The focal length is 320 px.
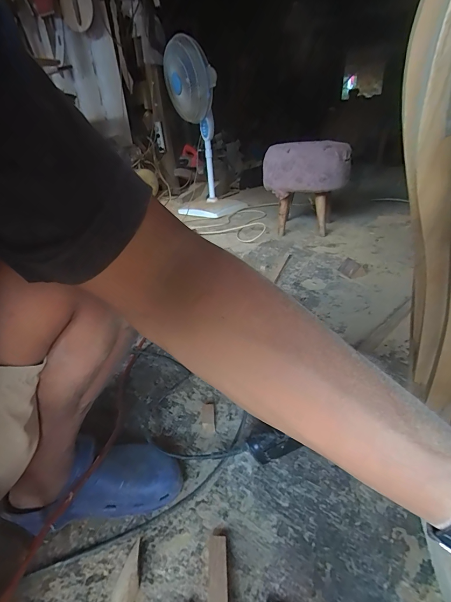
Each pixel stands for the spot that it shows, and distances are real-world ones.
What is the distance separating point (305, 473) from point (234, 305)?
458 mm

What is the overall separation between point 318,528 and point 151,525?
24.0cm

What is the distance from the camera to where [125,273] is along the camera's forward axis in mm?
191

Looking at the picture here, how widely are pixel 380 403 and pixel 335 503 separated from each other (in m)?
0.420

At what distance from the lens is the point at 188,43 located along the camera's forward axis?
1614 mm

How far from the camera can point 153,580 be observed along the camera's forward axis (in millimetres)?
416

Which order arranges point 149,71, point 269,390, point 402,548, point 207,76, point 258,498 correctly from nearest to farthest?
point 269,390
point 402,548
point 258,498
point 207,76
point 149,71

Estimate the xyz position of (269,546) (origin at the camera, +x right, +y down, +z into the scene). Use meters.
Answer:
(0.059, 0.332, 0.440)

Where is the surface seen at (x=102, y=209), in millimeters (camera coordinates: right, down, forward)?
(-69, -51, 183)

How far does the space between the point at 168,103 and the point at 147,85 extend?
0.181m

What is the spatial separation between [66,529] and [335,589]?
0.375 meters

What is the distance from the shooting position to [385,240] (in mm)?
1437

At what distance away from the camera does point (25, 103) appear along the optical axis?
0.167 m

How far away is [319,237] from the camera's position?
1.609 metres

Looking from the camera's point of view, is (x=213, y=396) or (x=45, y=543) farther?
(x=213, y=396)

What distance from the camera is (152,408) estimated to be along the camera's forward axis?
0.682 m

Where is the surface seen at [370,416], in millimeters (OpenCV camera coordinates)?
(68, 54, 153)

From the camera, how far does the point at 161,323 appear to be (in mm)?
200

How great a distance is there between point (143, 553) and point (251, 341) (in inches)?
17.28

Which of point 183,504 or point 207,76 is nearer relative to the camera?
point 183,504

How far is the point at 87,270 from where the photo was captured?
0.188 m

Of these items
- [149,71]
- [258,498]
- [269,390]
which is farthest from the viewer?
[149,71]

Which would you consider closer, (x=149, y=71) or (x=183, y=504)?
(x=183, y=504)
